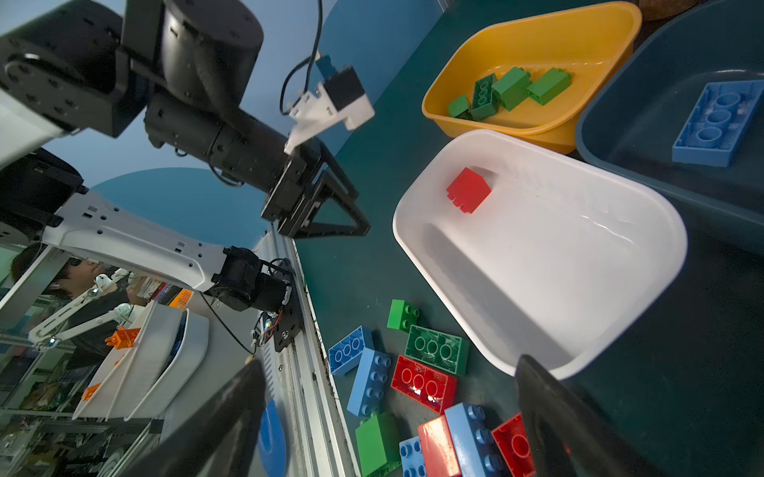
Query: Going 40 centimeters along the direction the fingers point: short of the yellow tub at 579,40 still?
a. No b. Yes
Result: a
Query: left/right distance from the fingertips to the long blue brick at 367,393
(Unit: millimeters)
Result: Left: 16 millimeters.
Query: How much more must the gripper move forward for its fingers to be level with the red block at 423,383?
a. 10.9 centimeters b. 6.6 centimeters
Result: a
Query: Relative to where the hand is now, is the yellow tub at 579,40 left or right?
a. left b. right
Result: b
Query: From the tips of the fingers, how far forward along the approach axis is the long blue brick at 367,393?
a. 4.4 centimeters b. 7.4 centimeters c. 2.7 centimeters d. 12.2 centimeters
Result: d
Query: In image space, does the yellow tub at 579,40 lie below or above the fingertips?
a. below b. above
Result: b
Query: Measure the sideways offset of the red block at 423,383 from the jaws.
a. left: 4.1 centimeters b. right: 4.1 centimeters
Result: b
